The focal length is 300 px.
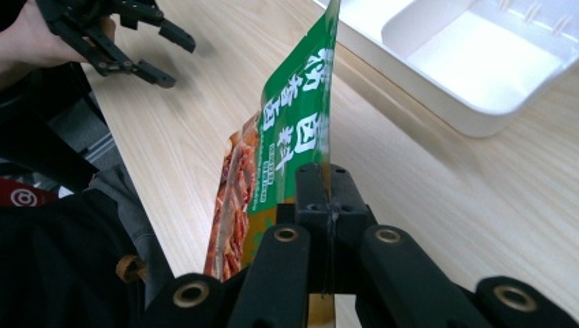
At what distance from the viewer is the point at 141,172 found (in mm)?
325

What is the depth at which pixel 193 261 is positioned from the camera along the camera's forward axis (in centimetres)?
26.6

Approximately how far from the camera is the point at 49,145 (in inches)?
18.85

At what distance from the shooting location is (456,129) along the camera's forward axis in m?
0.24

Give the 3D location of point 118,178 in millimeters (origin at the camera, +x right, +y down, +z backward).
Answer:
(-257, 22, -445)

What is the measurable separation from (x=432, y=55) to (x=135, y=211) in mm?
382

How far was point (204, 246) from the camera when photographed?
0.27 m

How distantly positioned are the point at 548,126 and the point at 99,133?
1.53 metres

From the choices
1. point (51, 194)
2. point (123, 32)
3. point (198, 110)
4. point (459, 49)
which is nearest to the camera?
point (459, 49)

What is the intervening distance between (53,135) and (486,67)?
609 mm

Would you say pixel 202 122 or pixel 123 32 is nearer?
pixel 202 122

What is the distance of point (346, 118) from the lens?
28.1 centimetres

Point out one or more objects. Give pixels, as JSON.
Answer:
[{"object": "glossy green-and-red plastic food pouch", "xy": [287, 116]}]

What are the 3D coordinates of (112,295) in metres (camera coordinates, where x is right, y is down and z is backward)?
(-0.190, 0.142, -0.317)

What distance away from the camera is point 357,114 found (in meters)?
0.28

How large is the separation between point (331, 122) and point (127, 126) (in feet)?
0.82

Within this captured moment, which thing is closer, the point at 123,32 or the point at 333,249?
the point at 333,249

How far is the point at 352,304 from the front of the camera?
21.4 cm
